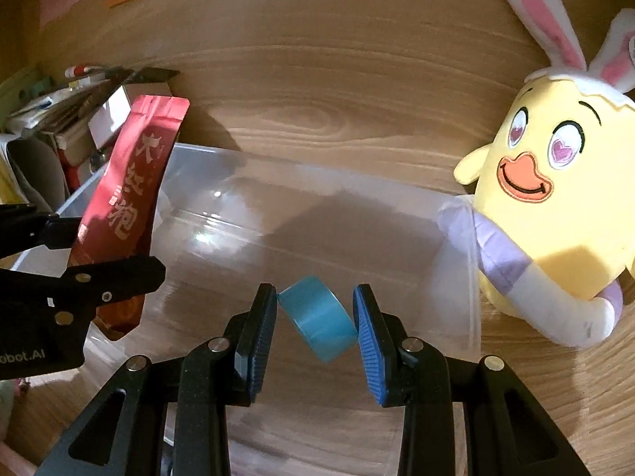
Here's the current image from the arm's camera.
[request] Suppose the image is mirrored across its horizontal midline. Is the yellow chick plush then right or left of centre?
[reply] right
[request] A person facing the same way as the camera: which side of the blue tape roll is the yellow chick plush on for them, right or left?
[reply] right
